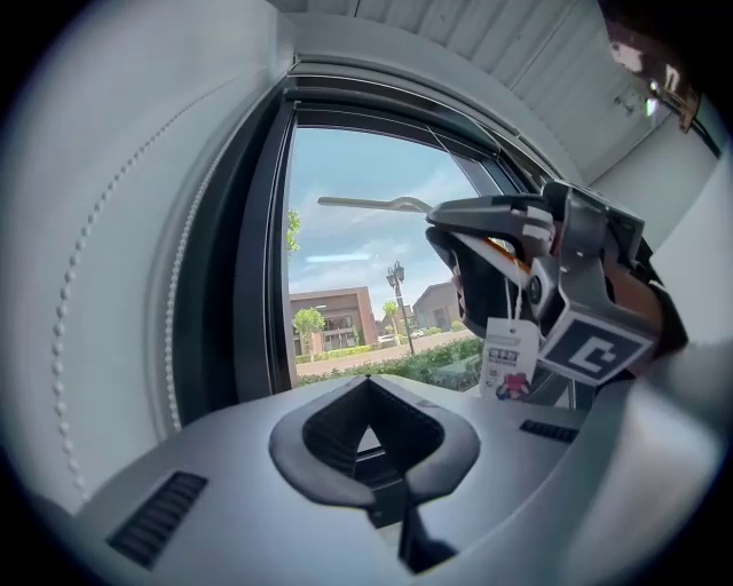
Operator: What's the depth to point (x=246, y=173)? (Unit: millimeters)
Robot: Approximately 169 millimeters
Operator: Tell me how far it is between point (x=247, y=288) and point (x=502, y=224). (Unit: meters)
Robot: Approximately 0.21 meters
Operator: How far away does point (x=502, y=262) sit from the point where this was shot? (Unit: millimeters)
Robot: Approximately 108 millimeters
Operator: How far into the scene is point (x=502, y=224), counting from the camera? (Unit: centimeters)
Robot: Approximately 10 centimeters
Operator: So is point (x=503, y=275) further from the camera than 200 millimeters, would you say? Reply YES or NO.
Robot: NO
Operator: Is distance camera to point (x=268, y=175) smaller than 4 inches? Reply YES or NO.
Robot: NO
